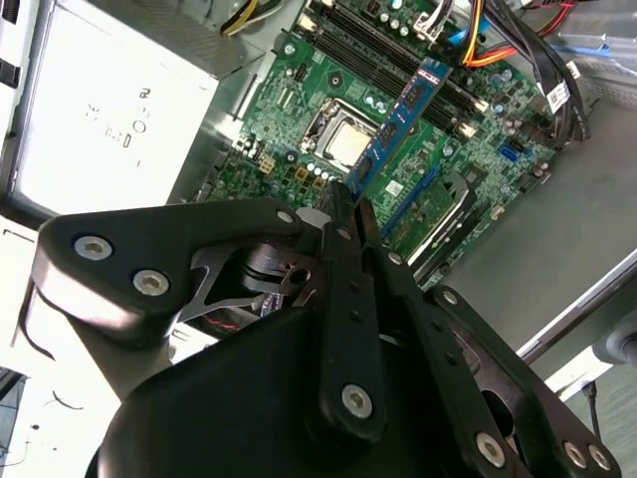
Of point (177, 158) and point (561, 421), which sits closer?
point (561, 421)

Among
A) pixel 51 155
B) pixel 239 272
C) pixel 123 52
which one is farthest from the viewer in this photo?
pixel 51 155

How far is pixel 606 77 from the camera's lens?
0.254 meters

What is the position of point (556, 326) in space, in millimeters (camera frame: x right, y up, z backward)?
(147, -55, -239)

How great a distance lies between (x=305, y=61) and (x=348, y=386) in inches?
11.61

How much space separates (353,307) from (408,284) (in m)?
0.036

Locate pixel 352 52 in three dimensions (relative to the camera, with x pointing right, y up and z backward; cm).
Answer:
(2.7, 14.2, -30.3)

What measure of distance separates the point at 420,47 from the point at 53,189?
10.64 inches

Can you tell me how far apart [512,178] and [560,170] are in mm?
38

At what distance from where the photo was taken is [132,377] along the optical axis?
2.72 inches

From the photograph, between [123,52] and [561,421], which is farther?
[123,52]

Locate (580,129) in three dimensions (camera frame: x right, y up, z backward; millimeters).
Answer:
(191, 77, -283)

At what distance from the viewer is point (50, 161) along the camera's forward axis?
208 mm

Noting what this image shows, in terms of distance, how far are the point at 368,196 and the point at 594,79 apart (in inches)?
7.47

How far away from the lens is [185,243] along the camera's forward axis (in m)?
0.088

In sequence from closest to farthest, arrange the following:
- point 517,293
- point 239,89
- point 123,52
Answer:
point 123,52 < point 239,89 < point 517,293

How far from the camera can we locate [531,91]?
1.036 feet

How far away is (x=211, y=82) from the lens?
187mm

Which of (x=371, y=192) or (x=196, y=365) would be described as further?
(x=371, y=192)

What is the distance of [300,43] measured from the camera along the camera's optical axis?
30.5 centimetres

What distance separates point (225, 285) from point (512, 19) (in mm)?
244

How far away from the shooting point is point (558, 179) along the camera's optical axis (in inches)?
12.85

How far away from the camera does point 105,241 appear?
7.8 centimetres
